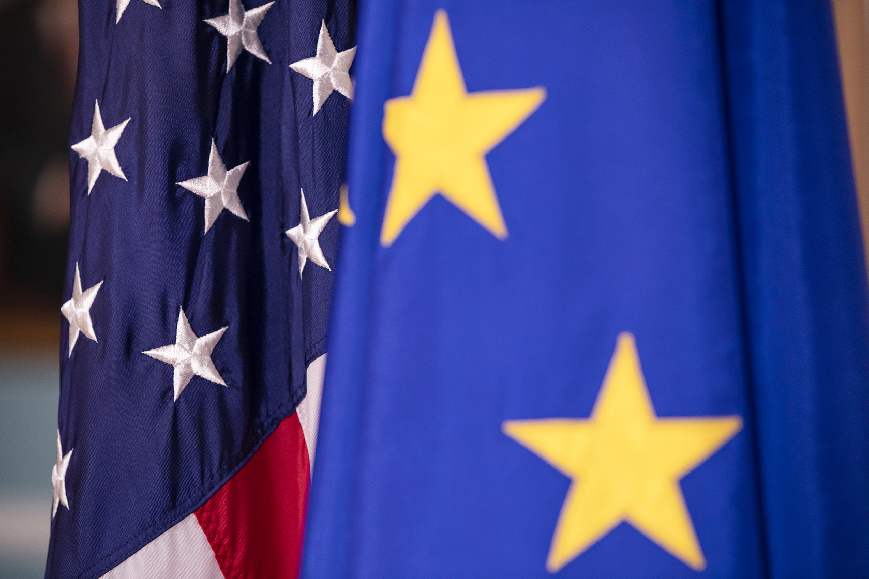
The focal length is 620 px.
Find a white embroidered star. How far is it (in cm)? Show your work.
Pixel: (327, 70)
Edges: (316, 113), (324, 20)
Size in the image = sqrt((324 - 316)^2 + (113 - 20)^2) = 93 px
Real size: about 6.3 cm
Depth = focal length * real size / size in the image = 620 * 6.3 / 93 = 42.0 cm
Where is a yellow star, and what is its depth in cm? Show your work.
Pixel: (624, 465)
Edges: (610, 530), (632, 336)
Size in the image = sqrt((632 - 610)^2 + (530 - 336)^2) = 195 px
Real size: about 7.7 cm
Depth = focal length * real size / size in the image = 620 * 7.7 / 195 = 24.5 cm
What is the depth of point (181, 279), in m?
0.414
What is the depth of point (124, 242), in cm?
41.2
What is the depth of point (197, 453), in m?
0.407
